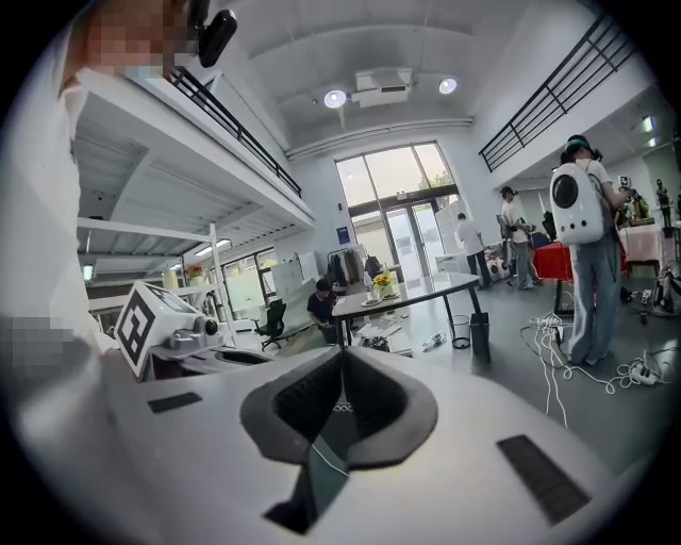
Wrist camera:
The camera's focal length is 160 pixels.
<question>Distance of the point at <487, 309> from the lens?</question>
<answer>1.823 metres or so.</answer>
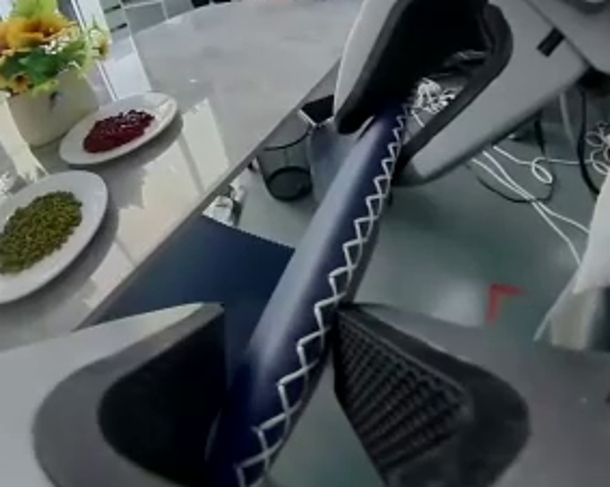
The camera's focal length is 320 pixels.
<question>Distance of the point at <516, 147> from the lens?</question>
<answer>1.312 metres or so.</answer>
